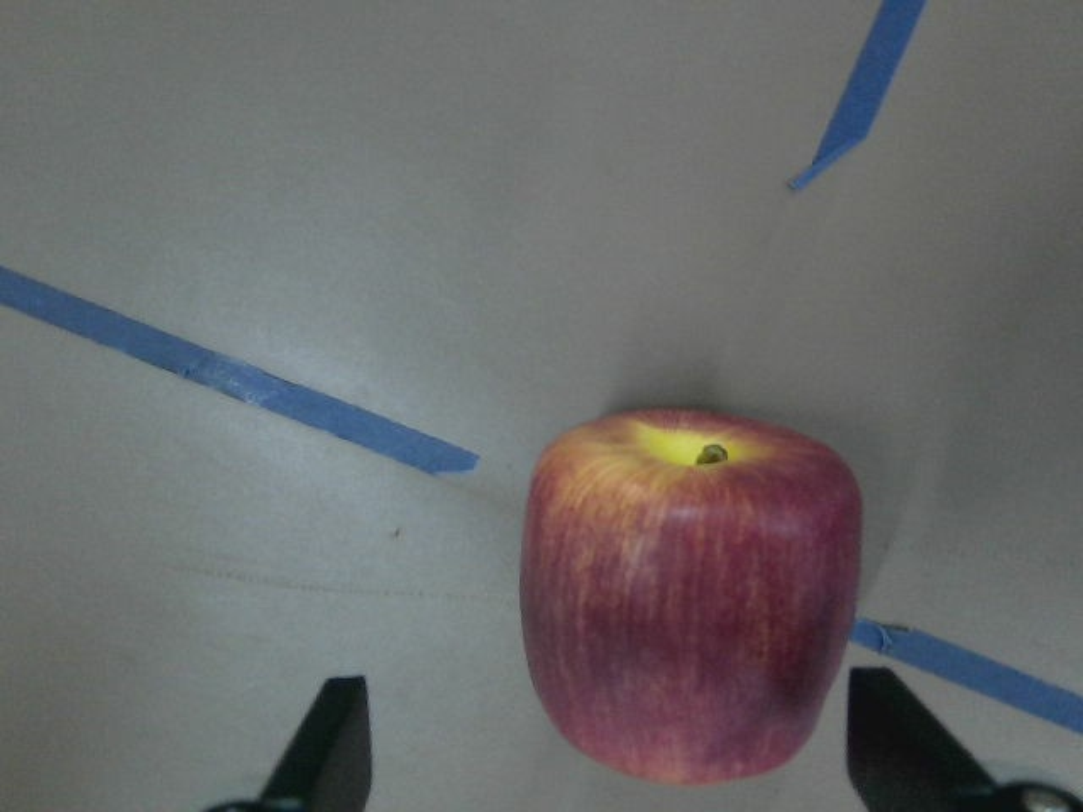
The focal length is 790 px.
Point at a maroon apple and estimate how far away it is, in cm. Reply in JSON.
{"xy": [694, 537], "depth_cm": 14.1}
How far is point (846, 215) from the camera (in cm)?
19.9
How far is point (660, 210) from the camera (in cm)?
20.2
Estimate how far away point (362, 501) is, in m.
0.218
